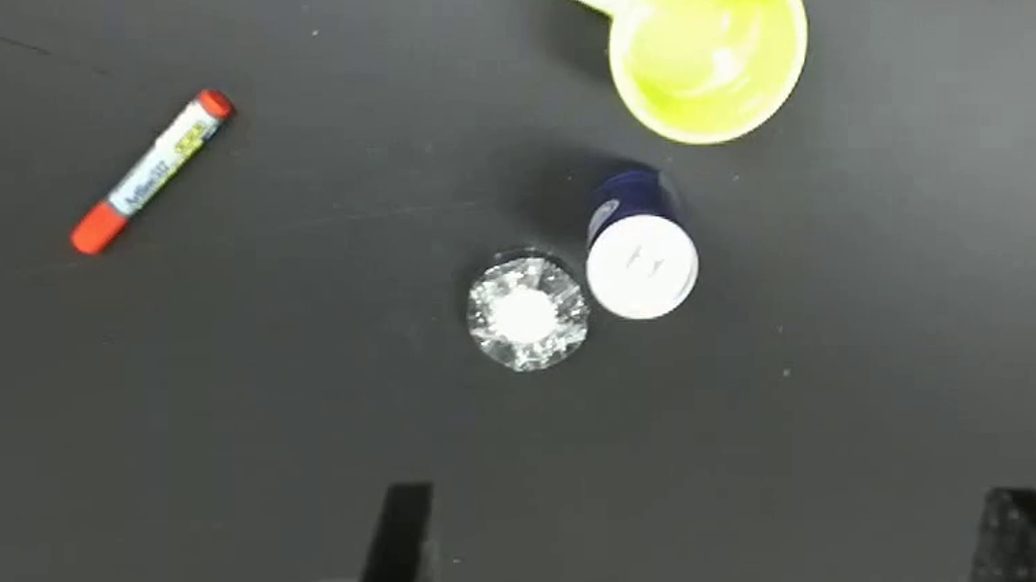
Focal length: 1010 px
The estimated width of the blue can at pixel column 644, row 264 is 5 centimeters.
